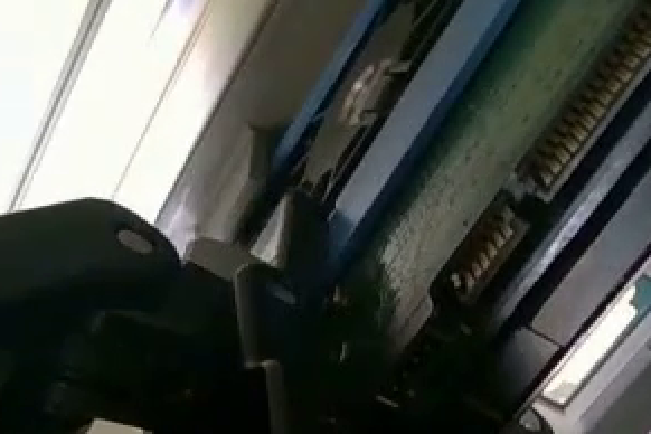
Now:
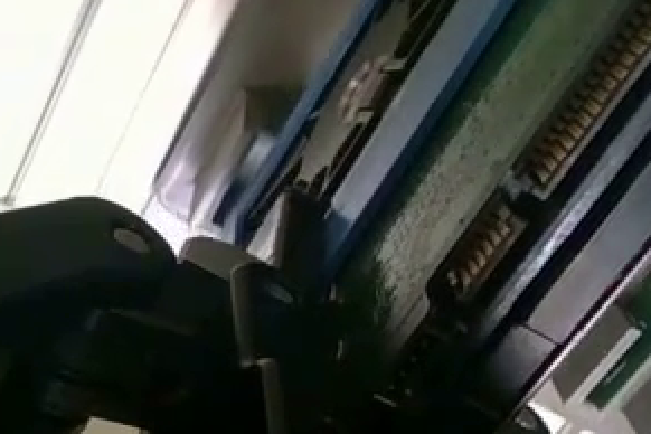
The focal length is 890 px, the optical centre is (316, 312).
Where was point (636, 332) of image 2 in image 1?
out of view
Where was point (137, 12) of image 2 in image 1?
[136, 44]
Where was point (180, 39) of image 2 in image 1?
[183, 74]
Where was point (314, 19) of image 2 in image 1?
[335, 52]
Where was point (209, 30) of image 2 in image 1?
[216, 64]
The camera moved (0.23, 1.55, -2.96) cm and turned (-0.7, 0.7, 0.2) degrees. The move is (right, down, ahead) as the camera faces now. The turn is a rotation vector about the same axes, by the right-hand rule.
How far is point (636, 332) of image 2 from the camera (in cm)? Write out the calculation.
In image 1: out of view, so can't triangulate
Depth by eye ≈ 28.7 cm
